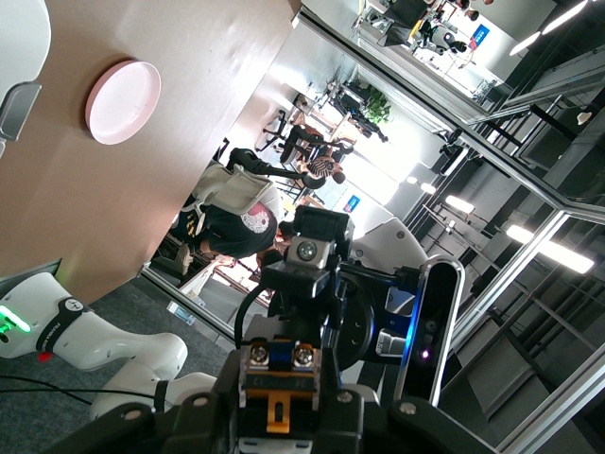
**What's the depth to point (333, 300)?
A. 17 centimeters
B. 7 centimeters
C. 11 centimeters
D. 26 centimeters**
A. 17 centimeters

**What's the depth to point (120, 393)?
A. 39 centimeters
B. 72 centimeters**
B. 72 centimeters

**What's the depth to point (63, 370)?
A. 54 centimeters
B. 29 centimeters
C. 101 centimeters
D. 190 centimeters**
C. 101 centimeters

